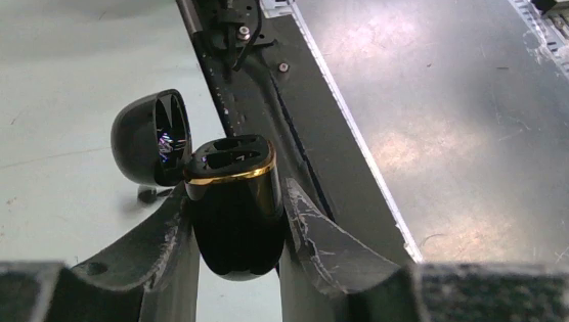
At what distance from the camera does point (327, 247) appear in centimeters? Leave out the unit. Answer: 9
camera to point (138, 79) longer than camera to point (473, 40)? (Y/N) Answer: N
closest to cam between point (478, 210) and point (155, 158)? Answer: point (155, 158)
How far away does point (537, 143) sit from the point where this was shot in centimeters? Leave out the unit. Answer: 52
How far does the camera sit from point (326, 74) in centimeters? Leave out the unit. Answer: 47
Estimate the real-world distance between point (473, 40) and point (155, 158). In centimeters, please. Leave out the unit. Answer: 57
